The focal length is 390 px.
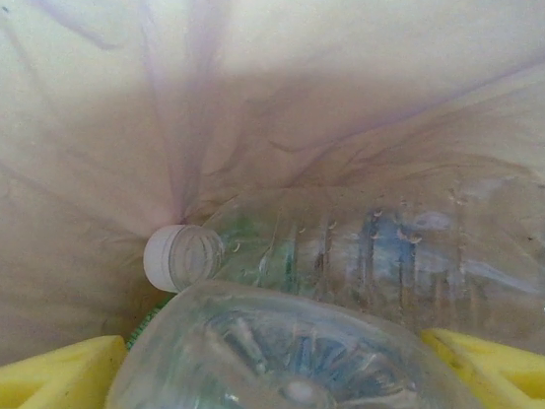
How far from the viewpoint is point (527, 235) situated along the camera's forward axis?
111 mm

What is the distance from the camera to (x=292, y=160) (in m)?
0.15

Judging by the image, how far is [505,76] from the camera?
0.09 m

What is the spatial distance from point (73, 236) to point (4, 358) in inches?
2.00

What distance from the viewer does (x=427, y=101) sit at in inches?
4.06

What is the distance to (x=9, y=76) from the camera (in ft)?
0.26

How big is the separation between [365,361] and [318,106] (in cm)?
7.4

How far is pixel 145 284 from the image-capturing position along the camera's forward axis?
0.669ft

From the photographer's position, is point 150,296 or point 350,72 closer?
point 350,72

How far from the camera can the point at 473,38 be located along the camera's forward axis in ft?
0.27

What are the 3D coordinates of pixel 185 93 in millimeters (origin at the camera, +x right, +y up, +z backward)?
(-24, 31, -105)

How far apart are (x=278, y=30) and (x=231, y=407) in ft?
0.25

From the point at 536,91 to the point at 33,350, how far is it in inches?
7.50

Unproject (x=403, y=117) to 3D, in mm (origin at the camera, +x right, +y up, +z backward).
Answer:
(38, 25, -113)

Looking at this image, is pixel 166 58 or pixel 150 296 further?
pixel 150 296

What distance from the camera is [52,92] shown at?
88 millimetres

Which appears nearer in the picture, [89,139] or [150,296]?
[89,139]
